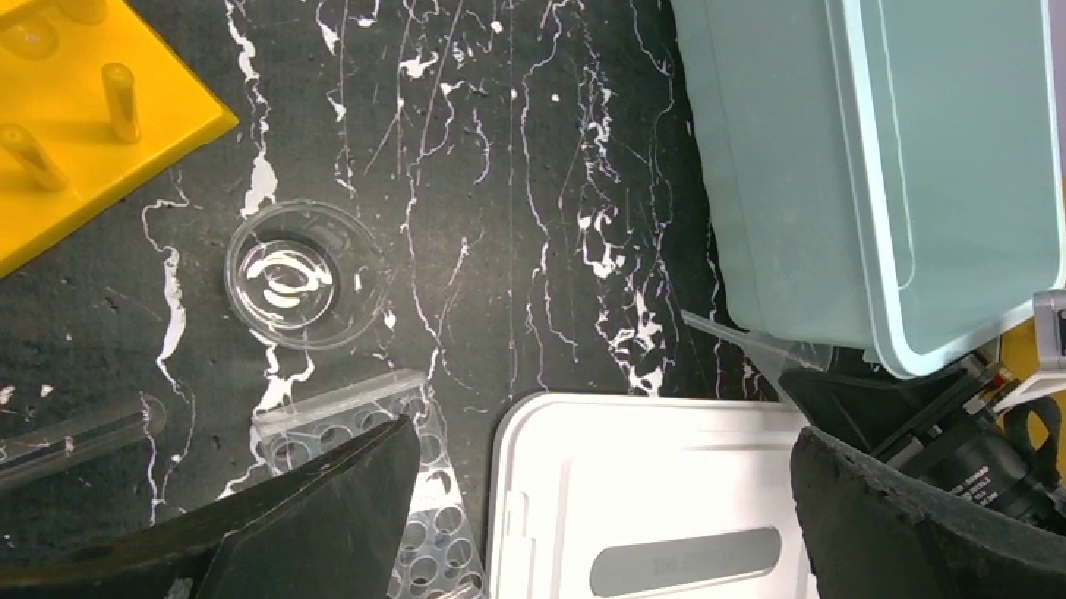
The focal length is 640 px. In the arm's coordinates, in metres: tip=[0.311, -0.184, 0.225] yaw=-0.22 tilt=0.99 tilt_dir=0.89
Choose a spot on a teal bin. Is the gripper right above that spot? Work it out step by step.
Teal bin: at (953, 147)
Where the gripper would land: (382, 383)
Offset right in the picture ≈ 0.388 m
Offset up in the picture ≈ 0.164 m
Picture right, in the arm's axes = (cos(yaw), sin(yaw)) = (cos(-0.22), sin(-0.22)) = (0.976, -0.218)
Picture up, in the arm's axes = (-sin(yaw), cos(yaw)) = (0.218, 0.976)
Move = offset right × picture right + offset up × picture up = 0.388 × (0.976, -0.218) + 0.164 × (0.218, 0.976) = (0.414, 0.075) m
Goal = tip + move = (0.311, -0.184) + (0.414, 0.075) = (0.725, -0.109) m
Length of the move = √(0.414² + 0.075²) = 0.421 m
Lined up (within 0.02 m)? 0.421 ≥ 0.02, so no
